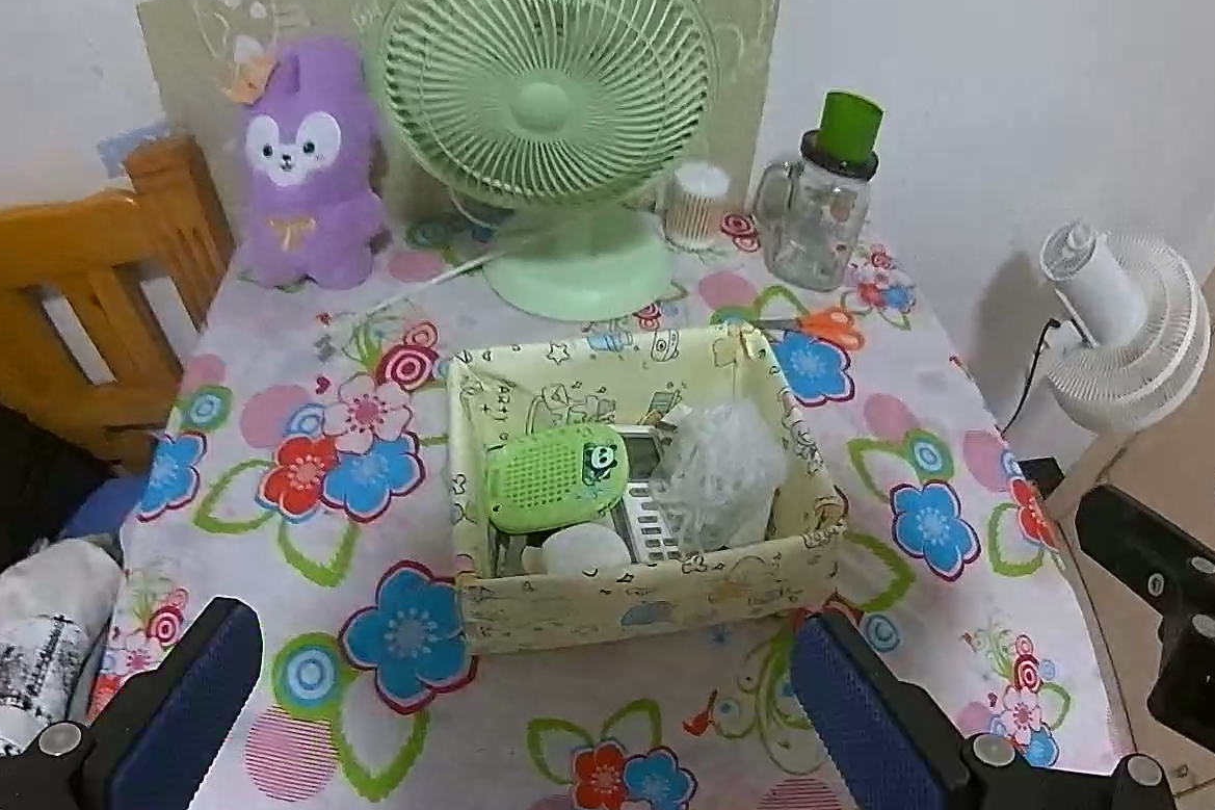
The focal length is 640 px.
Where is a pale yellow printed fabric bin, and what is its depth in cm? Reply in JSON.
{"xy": [501, 392], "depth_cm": 39.7}
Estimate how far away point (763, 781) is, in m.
0.301
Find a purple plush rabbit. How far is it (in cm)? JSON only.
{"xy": [316, 218], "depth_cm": 51.8}
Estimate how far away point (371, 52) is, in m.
0.494
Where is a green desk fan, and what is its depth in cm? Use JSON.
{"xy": [547, 63], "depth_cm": 32.4}
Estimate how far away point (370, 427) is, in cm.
46.8
